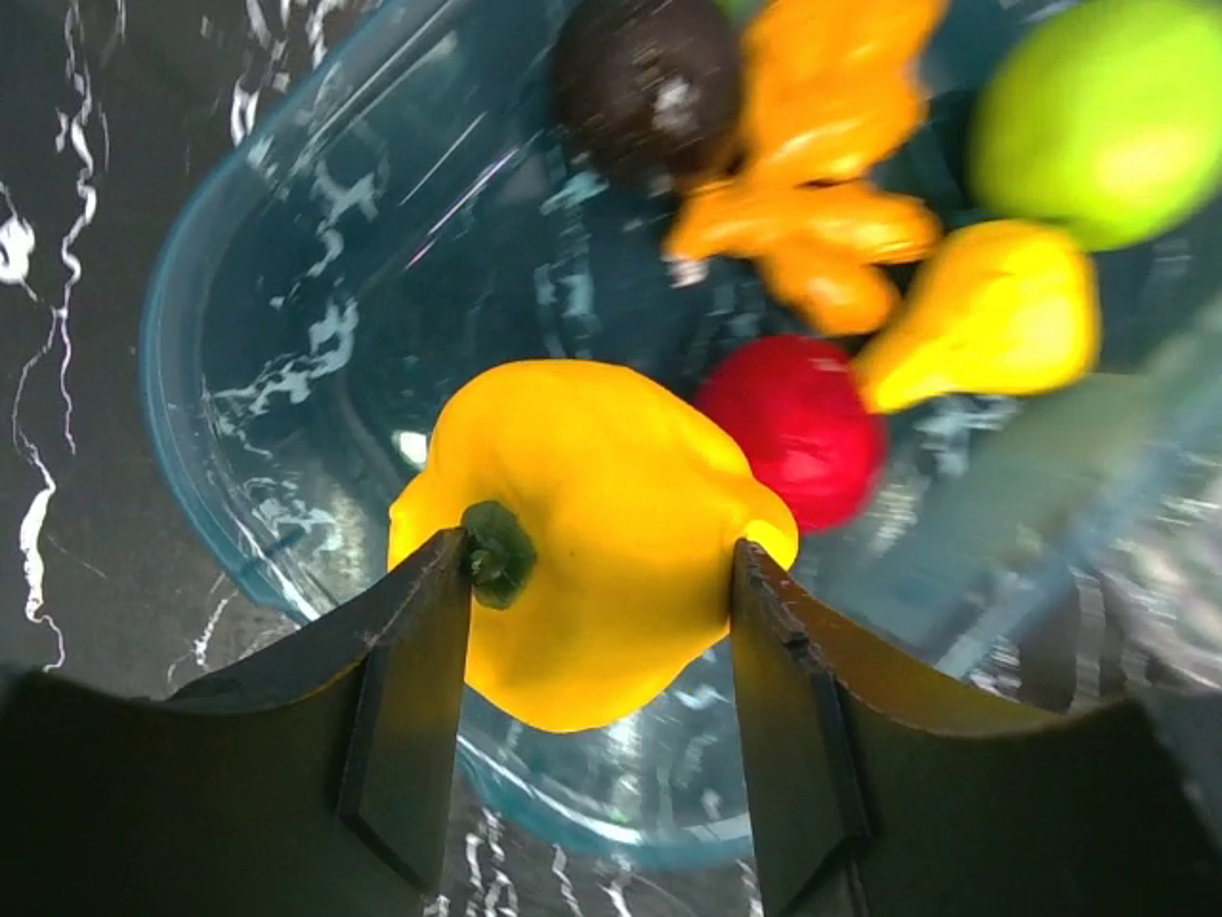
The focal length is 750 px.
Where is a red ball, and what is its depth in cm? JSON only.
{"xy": [802, 432], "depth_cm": 23.2}
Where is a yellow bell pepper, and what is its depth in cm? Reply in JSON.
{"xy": [592, 524], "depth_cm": 13.8}
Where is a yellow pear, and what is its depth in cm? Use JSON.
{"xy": [986, 316], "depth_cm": 25.0}
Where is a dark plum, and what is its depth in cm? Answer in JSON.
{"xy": [652, 75], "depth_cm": 21.9}
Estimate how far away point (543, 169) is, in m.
0.273
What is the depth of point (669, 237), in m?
0.278
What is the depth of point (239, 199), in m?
0.202
